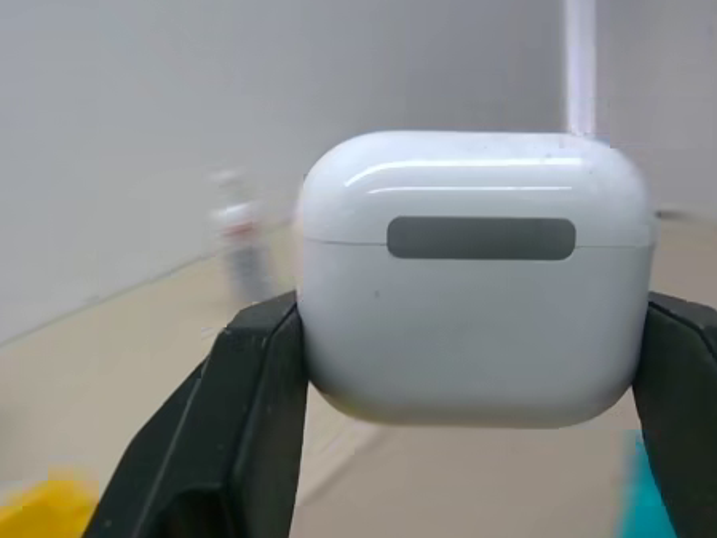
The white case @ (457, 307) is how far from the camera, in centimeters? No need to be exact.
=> The white case @ (457, 307) appears at a camera distance of 8 cm.
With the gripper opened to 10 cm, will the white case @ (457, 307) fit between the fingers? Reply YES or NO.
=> YES.
